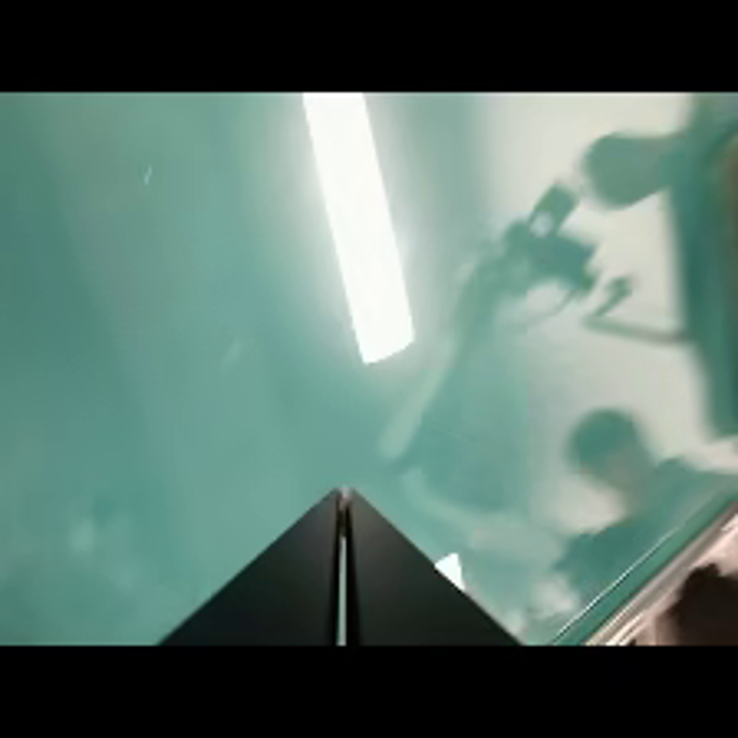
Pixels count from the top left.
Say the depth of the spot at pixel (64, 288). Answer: 34.6 centimeters
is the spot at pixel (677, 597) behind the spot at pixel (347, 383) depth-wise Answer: yes
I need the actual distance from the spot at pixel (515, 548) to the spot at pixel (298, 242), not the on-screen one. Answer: 30.2 centimeters
